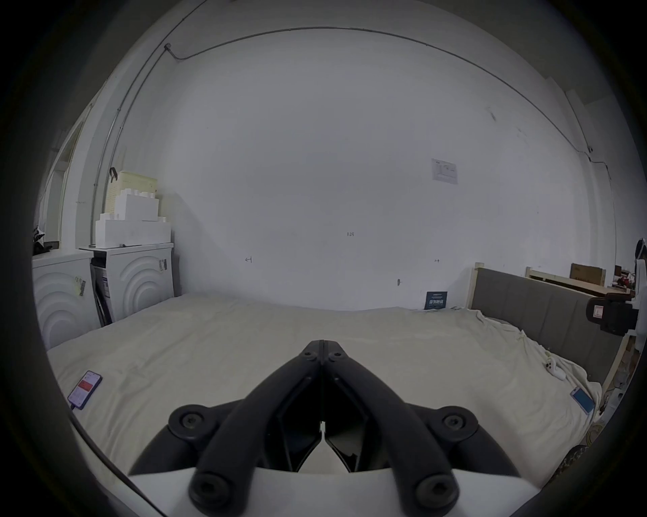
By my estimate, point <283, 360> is 0.57 m from the camera.
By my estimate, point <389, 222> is 1.13 m from the camera.
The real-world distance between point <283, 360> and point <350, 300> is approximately 0.69 m.
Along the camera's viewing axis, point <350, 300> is 1.18 m out.
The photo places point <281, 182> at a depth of 1.13 m.
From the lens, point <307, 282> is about 1.18 m away.
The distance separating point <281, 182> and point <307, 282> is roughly 0.65 m.
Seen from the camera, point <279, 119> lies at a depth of 1.08 m.
